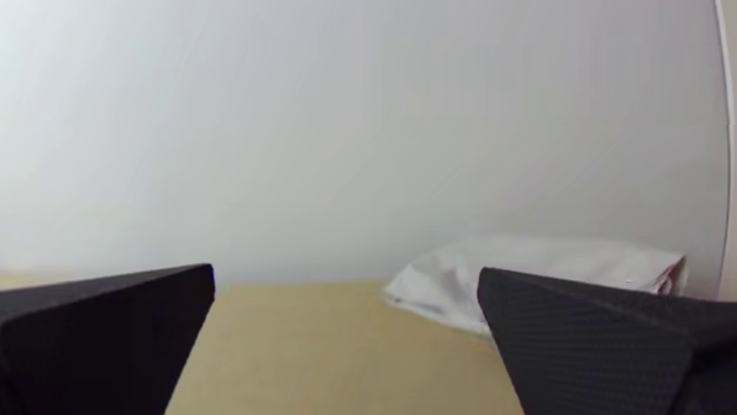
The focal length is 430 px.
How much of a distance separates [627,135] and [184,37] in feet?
2.276

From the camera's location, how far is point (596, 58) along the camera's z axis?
1.727 feet

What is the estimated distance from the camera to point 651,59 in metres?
0.516

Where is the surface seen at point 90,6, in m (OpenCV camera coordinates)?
(-0.496, -0.350, 0.576)

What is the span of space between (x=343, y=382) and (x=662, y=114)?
0.586 meters

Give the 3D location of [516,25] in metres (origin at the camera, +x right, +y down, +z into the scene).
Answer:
(0.211, -0.250, 0.529)

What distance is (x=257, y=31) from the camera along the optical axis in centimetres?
56.3

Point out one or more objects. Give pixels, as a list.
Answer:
- shirt (461,274)

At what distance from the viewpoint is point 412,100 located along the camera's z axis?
1.856 ft

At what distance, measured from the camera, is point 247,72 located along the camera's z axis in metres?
0.578

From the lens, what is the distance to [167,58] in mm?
583

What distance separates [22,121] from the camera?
63.4 cm

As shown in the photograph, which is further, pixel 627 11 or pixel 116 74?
pixel 116 74

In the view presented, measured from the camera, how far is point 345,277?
627 millimetres

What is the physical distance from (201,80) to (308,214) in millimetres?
259

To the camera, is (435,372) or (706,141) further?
(706,141)

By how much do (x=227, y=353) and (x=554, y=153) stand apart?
19.52 inches

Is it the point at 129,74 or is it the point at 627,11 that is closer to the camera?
the point at 627,11
